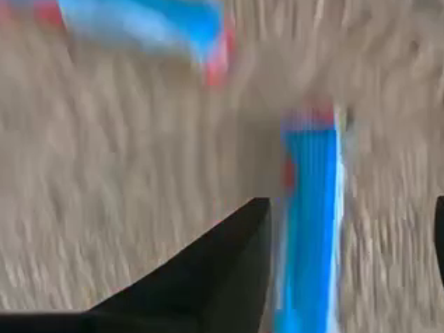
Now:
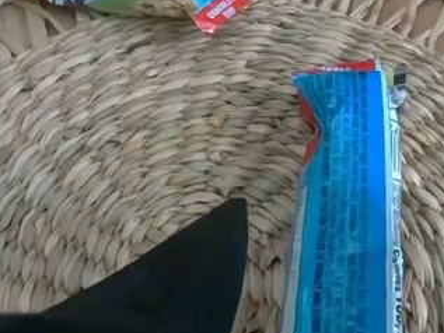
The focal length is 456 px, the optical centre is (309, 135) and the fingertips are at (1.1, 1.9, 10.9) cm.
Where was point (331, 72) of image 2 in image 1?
[303, 129]
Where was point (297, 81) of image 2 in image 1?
[281, 136]
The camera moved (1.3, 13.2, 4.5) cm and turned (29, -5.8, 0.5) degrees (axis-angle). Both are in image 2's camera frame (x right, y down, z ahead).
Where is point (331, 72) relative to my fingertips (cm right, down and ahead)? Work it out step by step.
Same point in image 1: (303, 129)
Lens distortion: small
Without the rotation = (303, 129) rotated by (-29, 5.8, -0.5) degrees = (354, 381)
Parallax in y = 381 - 72 = 309 px
Pixels from centre = 381 - 135 = 246 px
Depth = (focal length × move down - pixels from centre × move ahead) / parallax = (456 × 13.2 - 246 × 4.5) / 309 = (6019.2 - 1107) / 309 = 4912.2 / 309 = 15.9 cm
Right of the camera = (x - centre x) × depth / focal length = (331 - 309) × 15.9 / 456 = 0.8 cm
Down from the camera = (y - centre y) × depth / focal length = (72 - 135) × 15.9 / 456 = -2.2 cm
Offset = (right, down, depth) - fingertips = (0.8, -2.2, 15.9) - (1.1, 1.9, 10.9) = (-0.3, -4.1, 5.0) cm
Would the fingertips close on that exact spot? no
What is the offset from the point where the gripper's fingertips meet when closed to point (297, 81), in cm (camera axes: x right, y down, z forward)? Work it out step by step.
Same point in image 1: (281, 136)
Lens distortion: small
Without the rotation = (281, 136) rotated by (-29, 5.8, -0.5) degrees = (329, 389)
Parallax in y = 389 - 81 = 308 px
Pixels from centre = 389 - 135 = 254 px
Depth = (focal length × move down - pixels from centre × move ahead) / parallax = (456 × 13.2 - 254 × 4.5) / 308 = (6019.2 - 1143) / 308 = 4876.2 / 308 = 15.8 cm
Right of the camera = (x - centre x) × depth / focal length = (297 - 309) × 15.8 / 456 = -0.4 cm
Down from the camera = (y - centre y) × depth / focal length = (81 - 135) × 15.8 / 456 = -1.9 cm
Offset = (right, down, depth) - fingertips = (-0.4, -1.9, 15.8) - (1.1, 1.9, 10.9) = (-1.5, -3.8, 4.9) cm
Would the fingertips close on that exact spot? no
